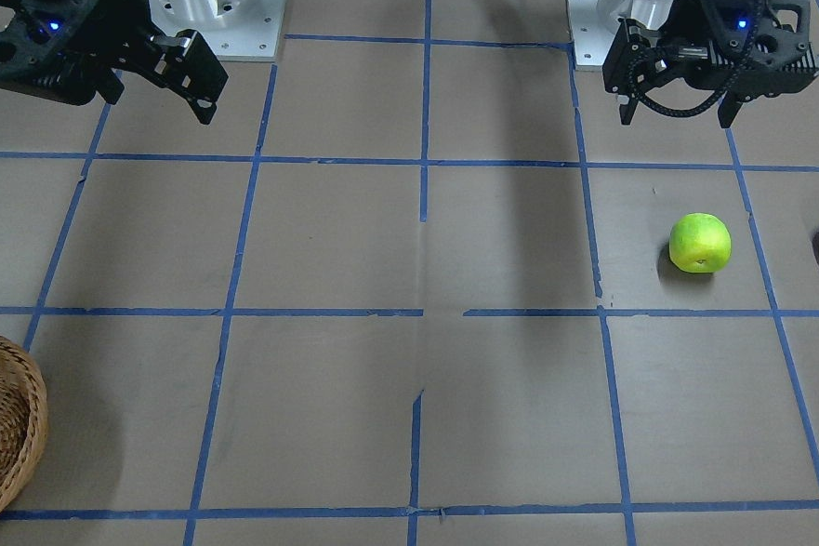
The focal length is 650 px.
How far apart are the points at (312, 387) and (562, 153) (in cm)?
49.3
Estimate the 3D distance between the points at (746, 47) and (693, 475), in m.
0.554
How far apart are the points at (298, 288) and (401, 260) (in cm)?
14.0
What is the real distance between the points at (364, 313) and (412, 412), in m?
0.142
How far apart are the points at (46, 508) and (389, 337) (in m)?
0.416
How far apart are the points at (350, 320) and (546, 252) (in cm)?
28.2
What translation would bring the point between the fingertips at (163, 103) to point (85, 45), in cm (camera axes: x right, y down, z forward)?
0.5, -2.0, -12.8
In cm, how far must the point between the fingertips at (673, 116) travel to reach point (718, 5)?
16.0
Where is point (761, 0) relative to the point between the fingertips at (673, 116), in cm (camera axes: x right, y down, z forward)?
1.5, -5.7, -15.1
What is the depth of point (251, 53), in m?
1.050
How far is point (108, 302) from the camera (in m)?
0.837
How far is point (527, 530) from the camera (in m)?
0.731
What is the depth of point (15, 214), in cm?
89.8
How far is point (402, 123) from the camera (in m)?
1.001
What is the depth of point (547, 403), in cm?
80.0
